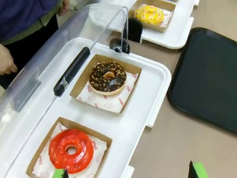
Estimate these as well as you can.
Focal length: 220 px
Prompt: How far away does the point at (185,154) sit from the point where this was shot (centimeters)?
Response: around 44.9 cm

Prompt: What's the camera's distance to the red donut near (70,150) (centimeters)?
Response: around 42.2 cm

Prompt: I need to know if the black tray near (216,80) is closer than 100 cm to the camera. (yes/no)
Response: yes

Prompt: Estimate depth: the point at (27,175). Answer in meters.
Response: around 0.398 m

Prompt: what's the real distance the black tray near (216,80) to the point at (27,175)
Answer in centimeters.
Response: around 53.6 cm

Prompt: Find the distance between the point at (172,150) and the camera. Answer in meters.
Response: around 0.454 m

